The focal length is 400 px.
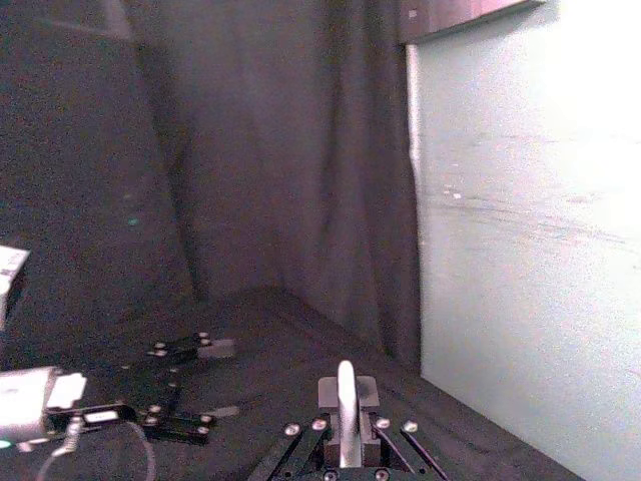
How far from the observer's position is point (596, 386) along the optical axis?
24.43 inches

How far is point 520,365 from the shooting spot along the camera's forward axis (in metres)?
0.732

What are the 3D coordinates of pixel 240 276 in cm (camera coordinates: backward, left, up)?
(-80.9, 16.2, -7.2)

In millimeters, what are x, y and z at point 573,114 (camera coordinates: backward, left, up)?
(-551, -357, 178)

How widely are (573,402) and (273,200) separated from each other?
2.103 ft

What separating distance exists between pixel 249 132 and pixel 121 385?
515 millimetres

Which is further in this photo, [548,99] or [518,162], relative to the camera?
[518,162]

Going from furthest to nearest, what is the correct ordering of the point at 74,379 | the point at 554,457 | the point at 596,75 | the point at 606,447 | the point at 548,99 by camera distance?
the point at 554,457
the point at 606,447
the point at 548,99
the point at 596,75
the point at 74,379

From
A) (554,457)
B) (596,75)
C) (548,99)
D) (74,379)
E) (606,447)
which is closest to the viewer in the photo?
(74,379)

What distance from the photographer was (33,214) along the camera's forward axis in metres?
0.639

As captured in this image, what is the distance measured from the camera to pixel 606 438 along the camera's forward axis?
0.630m

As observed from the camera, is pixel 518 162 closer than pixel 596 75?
No

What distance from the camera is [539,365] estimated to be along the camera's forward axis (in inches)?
27.45

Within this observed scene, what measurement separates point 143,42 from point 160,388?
0.564 m

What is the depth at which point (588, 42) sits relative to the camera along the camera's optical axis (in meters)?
0.515

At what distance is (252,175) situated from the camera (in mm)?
763

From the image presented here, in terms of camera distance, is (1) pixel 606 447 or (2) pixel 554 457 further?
(2) pixel 554 457

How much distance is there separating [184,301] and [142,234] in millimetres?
155

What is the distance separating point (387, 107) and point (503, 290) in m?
0.409

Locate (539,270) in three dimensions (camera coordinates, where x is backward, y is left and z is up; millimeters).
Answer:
(-652, -365, -48)

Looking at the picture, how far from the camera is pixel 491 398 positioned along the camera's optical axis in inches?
31.99

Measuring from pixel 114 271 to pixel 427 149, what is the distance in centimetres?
63.9

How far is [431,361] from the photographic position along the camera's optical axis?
3.106 feet
